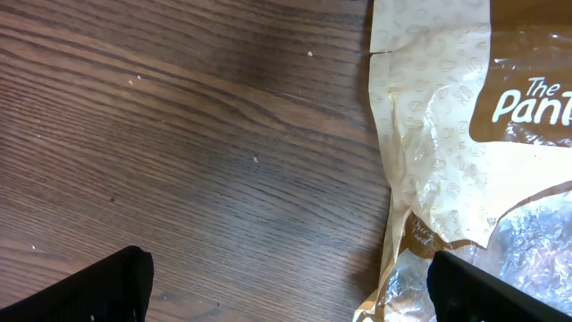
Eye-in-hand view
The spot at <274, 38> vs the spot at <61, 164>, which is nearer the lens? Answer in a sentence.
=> Between the spot at <61, 164> and the spot at <274, 38>, the nearer to the camera turns out to be the spot at <274, 38>.
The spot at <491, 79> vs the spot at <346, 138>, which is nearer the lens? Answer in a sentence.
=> Between the spot at <346, 138> and the spot at <491, 79>, the nearer to the camera turns out to be the spot at <491, 79>.
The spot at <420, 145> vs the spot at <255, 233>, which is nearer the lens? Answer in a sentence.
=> Between the spot at <255, 233> and the spot at <420, 145>, the nearer to the camera turns out to be the spot at <420, 145>.
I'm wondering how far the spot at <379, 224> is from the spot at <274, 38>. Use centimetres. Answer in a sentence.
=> Between the spot at <274, 38> and the spot at <379, 224>, the distance is 11.7 cm.
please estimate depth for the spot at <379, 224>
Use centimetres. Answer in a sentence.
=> The spot at <379, 224> is at a depth of 16.9 cm.
